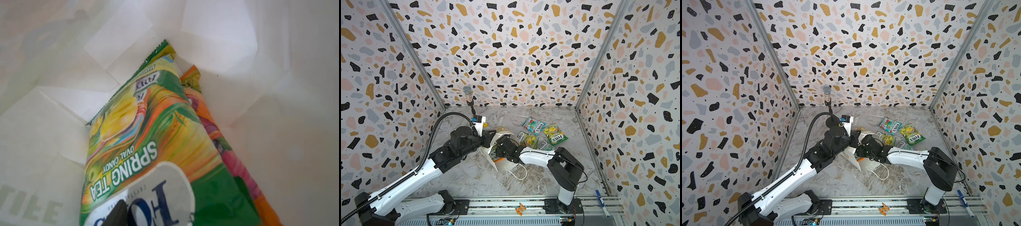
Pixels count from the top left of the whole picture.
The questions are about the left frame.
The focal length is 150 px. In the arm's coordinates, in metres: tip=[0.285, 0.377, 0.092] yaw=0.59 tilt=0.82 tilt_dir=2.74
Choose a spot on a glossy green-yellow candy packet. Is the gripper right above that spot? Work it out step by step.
Glossy green-yellow candy packet: pixel (148, 131)
Going straight down, the gripper lands at: (161, 207)
Gap right in the picture ≈ -0.005 m
Gap up in the picture ≈ 0.044 m
Picture right, in the arm's axes = (cos(yaw), sin(yaw)) = (cos(0.59), sin(0.59)) = (0.831, 0.556)
Picture up, in the arm's axes = (-sin(yaw), cos(yaw)) = (-0.556, 0.831)
Move = gap right × picture right + gap up × picture up = -0.005 × (0.831, 0.556) + 0.044 × (-0.556, 0.831) = (-0.029, 0.034) m
Target = tip + move = (0.285, 0.377) + (-0.029, 0.034) = (0.256, 0.411) m
Length of the move = √((-0.029)² + 0.034²) = 0.045 m
Lined up (within 0.02 m)? 0.045 ≥ 0.02, so no
